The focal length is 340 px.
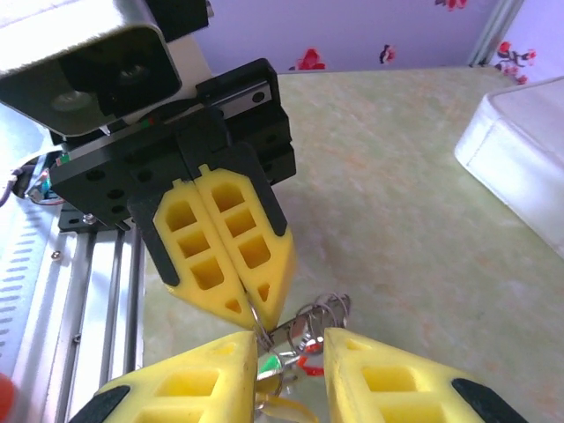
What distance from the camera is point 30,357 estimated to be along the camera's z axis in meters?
0.29

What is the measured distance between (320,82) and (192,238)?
56.8cm

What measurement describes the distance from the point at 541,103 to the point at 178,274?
538 millimetres

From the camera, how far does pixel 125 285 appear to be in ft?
1.13

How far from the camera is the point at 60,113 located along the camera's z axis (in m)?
0.09

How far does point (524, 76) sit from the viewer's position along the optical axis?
0.70 m

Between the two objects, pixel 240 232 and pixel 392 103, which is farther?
pixel 392 103

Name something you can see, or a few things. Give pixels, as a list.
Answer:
- keys (302, 364)

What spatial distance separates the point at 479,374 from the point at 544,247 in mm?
205

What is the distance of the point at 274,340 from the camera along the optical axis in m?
0.13

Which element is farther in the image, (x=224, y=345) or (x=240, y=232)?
(x=240, y=232)

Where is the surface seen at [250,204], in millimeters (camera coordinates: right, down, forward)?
(-13, -3, 130)

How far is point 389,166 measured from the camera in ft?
1.61

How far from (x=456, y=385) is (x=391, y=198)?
16.06 inches

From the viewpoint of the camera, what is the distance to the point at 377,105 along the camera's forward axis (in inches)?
23.43

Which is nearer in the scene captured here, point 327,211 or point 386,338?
point 386,338

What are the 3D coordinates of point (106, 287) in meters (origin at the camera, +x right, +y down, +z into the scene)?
(-0.179, 0.076, 0.341)

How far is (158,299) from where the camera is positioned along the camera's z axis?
0.34 m
